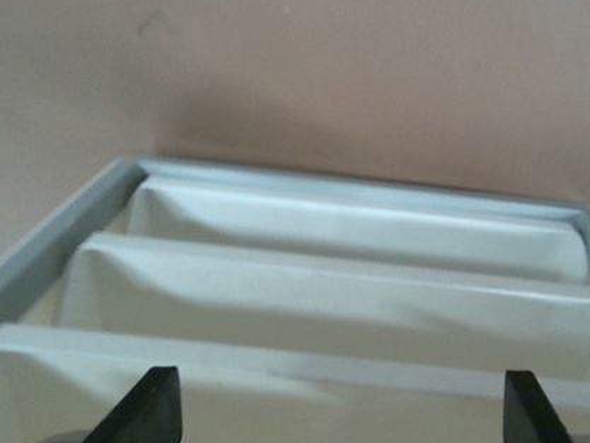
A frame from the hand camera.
Prompt: At what distance from the camera does the drawer at pixel <331, 413> appear? A rough figure will do.
Response: It's roughly 7 inches from the lens.

